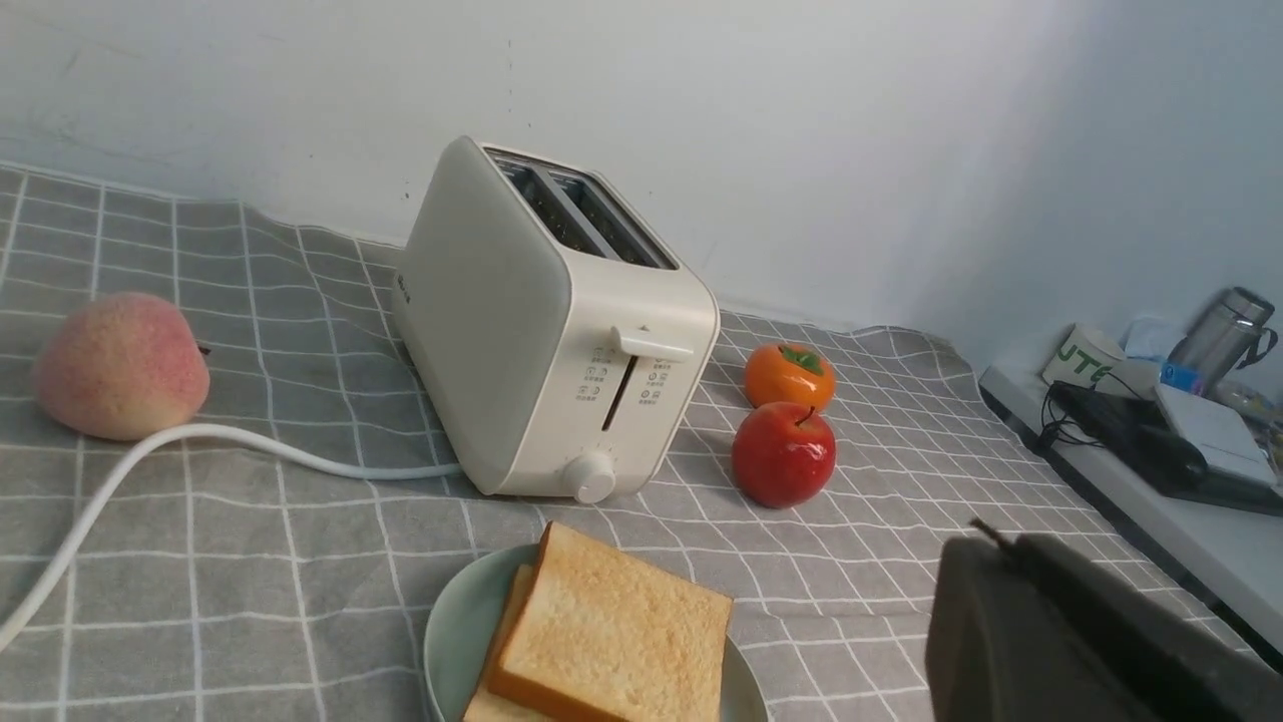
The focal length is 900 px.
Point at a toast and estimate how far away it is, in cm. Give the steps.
Location: (612, 650)
Edge pixels: (522, 607), (720, 683)
Apparent size = sqrt((720 - 522)^2 + (683 - 607)^2) = 212 px
True size ≈ 10.2 cm
Depth = focal length * true size / apparent size = 900 * 10.2 / 212 = 43.3 cm
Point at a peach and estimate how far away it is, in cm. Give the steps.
Location: (117, 374)
Edge pixels: (92, 302), (141, 437)
Apparent size = sqrt((141 - 92)^2 + (437 - 302)^2) = 144 px
True size ≈ 7.1 cm
Depth = focal length * true size / apparent size = 900 * 7.1 / 144 = 44.4 cm
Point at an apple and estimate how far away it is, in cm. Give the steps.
Location: (786, 444)
Edge pixels: (783, 401), (783, 507)
Apparent size = 507 - 401 = 106 px
True size ≈ 7.7 cm
Depth = focal length * true size / apparent size = 900 * 7.7 / 106 = 65.4 cm
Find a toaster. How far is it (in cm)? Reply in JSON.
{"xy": [554, 312], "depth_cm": 46.8}
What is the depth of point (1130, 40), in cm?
98.4
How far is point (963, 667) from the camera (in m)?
0.102
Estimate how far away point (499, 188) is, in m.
0.521
